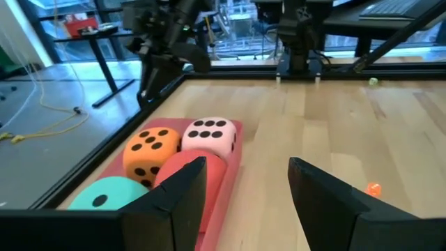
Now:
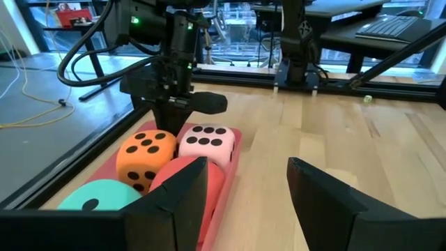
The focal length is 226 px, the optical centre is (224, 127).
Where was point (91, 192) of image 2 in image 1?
[101, 189]
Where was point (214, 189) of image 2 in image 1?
[216, 181]
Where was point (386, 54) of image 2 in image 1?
[391, 33]
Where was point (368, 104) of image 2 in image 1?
[374, 87]
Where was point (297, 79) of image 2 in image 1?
[299, 67]
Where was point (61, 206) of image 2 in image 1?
[73, 204]
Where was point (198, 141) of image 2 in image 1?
[199, 135]
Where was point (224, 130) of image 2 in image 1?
[224, 122]
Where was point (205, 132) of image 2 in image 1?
[206, 125]
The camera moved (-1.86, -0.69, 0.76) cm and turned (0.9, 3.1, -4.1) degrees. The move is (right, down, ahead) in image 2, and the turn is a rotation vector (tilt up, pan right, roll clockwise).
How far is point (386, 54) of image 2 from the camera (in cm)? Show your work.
Same point in image 1: (391, 33)
Lens distortion: small
With the camera's turn undone = (391, 33) rotated by (-0.9, -3.1, 4.1) degrees = (378, 52)
Parallax in x = 378 - 386 = -8 px, too small to triangulate
Estimated depth ≈ 73.1 cm
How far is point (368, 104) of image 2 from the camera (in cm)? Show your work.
Same point in image 1: (374, 87)
Lens distortion: small
With the camera's turn undone = (374, 87) rotated by (-0.9, -3.1, 4.1) degrees = (359, 102)
Parallax in x = 359 - 368 = -9 px, too small to triangulate
Estimated depth ≈ 56.9 cm
